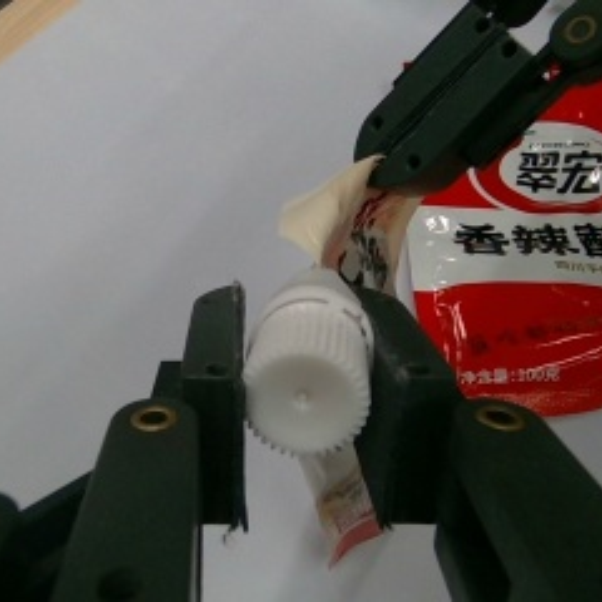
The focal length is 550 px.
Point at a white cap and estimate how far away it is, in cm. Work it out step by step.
Location: (312, 337)
Endpoints: (250, 358), (370, 364)
Size in pixels = √((370 − 250)² + (364 − 358)²) = 120 px
Real size ≈ 1.9 cm
Distance = focal length × real size ÷ size in pixels = 550 × 1.9 ÷ 120 = 8.7 cm
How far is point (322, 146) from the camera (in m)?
0.317
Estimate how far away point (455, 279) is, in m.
0.252
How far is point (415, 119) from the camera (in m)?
0.123
